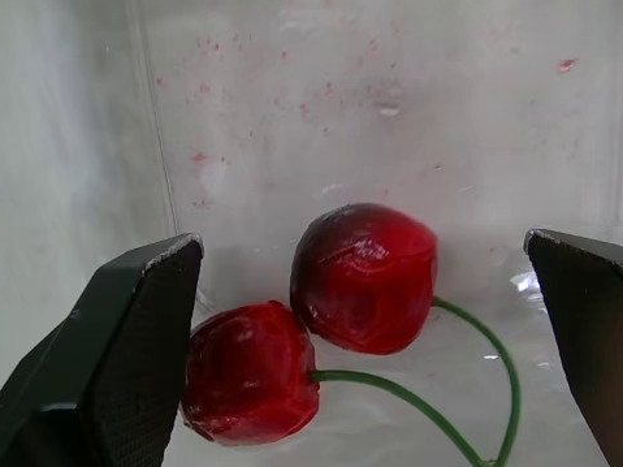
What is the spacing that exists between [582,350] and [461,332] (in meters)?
0.037

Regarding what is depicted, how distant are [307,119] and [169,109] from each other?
0.030 metres

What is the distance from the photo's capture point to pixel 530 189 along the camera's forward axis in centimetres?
11.4

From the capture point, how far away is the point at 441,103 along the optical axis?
0.110m

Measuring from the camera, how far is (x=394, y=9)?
10.5cm

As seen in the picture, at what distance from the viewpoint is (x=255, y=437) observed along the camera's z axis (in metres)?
0.100

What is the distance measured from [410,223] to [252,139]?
4.0 cm

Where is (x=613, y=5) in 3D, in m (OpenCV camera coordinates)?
(0.063, -0.048, 0.102)

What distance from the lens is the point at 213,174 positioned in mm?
116

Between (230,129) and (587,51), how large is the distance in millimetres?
79

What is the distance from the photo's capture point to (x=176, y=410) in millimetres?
83

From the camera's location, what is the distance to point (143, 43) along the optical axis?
0.354ft

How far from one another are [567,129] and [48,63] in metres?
0.114

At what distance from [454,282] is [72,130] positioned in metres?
0.093

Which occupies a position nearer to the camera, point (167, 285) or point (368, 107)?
point (167, 285)

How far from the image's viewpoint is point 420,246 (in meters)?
0.096

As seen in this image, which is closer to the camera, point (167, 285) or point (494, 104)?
point (167, 285)

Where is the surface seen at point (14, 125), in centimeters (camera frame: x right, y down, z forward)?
(-6.5, -2.4, 11.2)

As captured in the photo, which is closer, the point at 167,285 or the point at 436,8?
the point at 167,285

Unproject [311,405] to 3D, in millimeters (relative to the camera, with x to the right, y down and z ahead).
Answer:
(0, 34, 102)

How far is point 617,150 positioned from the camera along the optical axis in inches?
4.35
